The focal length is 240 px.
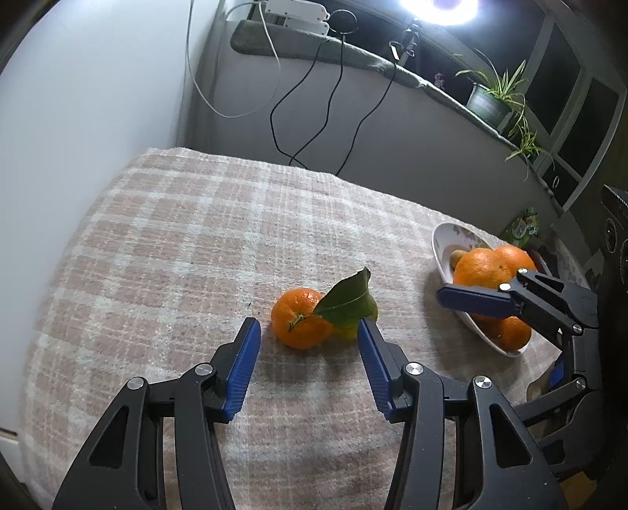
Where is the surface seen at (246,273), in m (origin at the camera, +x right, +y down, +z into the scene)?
(-0.045, 0.009, 0.168)

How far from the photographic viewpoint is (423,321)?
191mm

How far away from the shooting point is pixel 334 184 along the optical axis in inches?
11.24

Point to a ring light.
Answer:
[439,8]

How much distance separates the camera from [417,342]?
0.574ft

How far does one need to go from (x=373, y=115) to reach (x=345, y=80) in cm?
10.9

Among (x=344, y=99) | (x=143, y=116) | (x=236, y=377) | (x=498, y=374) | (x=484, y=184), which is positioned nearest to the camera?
(x=236, y=377)

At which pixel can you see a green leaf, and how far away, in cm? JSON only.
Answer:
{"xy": [347, 302], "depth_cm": 12.8}

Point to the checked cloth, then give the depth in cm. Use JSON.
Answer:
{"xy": [176, 251], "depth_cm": 16.0}

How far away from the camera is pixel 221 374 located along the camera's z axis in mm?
74

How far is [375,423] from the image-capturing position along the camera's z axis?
12.3 centimetres

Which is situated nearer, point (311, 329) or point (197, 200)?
point (311, 329)

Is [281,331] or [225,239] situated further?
[225,239]

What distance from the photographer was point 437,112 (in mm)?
452

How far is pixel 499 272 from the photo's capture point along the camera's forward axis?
171mm

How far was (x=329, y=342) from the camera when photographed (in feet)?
0.510

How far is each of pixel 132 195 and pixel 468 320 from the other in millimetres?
322

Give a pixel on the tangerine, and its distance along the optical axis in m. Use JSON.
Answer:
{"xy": [300, 323], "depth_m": 0.129}

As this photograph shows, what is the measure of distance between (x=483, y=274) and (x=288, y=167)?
243 mm

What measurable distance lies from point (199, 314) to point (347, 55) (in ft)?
1.702

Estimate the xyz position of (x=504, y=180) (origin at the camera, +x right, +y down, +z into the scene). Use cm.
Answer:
(67.0, -27.8, 59.8)
